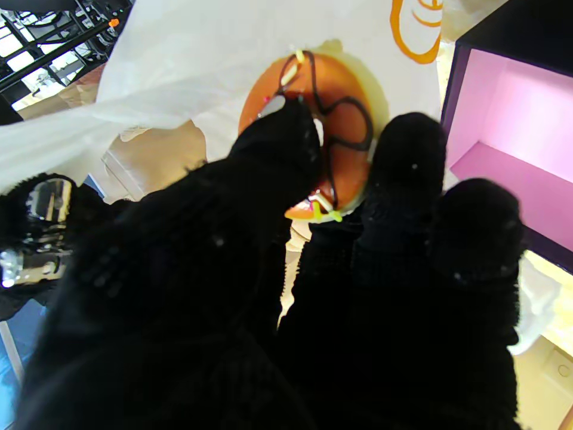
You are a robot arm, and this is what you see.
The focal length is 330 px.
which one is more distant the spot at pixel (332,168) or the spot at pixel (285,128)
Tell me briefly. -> Looks like the spot at pixel (332,168).
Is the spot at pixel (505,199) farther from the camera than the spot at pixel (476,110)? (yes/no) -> No.
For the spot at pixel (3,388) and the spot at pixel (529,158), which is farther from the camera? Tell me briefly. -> The farther one is the spot at pixel (3,388).
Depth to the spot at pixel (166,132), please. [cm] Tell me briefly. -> Estimated at 77.4 cm.
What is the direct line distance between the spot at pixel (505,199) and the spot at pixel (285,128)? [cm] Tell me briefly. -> Close to 6.2 cm.
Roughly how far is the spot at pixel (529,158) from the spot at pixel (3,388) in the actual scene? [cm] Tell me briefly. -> Looks like 68.1 cm.
